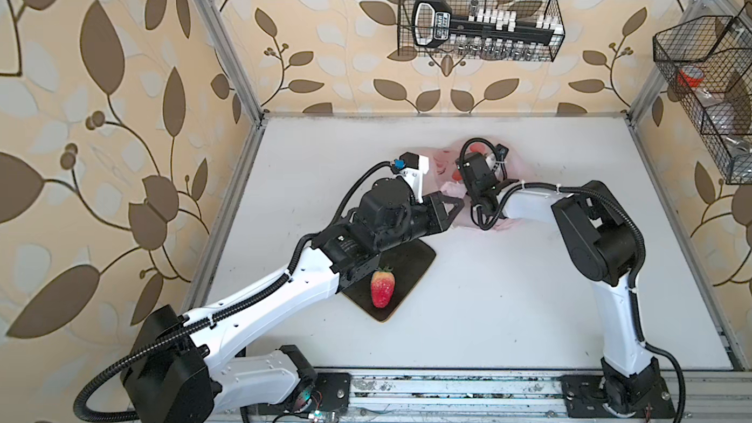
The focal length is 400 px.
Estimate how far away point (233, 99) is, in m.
1.159
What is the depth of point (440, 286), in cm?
89.7
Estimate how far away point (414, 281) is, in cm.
88.5
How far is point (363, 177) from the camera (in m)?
0.746
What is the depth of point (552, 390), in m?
0.766
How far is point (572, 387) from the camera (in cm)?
75.5
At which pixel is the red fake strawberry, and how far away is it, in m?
(383, 281), 0.849 m
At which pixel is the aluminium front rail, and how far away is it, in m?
(724, 396), 0.761 m
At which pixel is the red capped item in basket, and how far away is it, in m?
(692, 75), 0.899 m
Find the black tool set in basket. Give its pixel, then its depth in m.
(434, 24), 0.860 m
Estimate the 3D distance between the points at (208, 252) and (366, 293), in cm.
44.5
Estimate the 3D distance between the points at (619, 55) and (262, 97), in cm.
105.7
